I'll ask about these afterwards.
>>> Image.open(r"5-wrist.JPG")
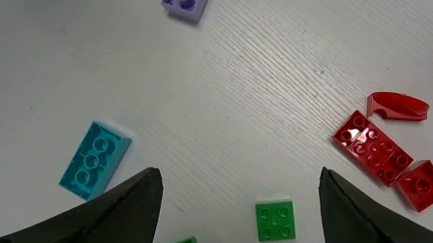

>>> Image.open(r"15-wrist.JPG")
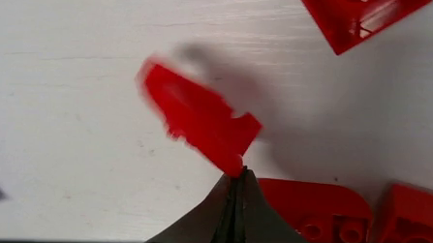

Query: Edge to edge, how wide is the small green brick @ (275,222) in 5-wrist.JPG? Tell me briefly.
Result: To grasp the small green brick @ (275,222) in 5-wrist.JPG, the gripper must open about 31 mm.
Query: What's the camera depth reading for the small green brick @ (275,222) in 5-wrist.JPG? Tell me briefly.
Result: The range from the camera to the small green brick @ (275,222) in 5-wrist.JPG is 318 mm.
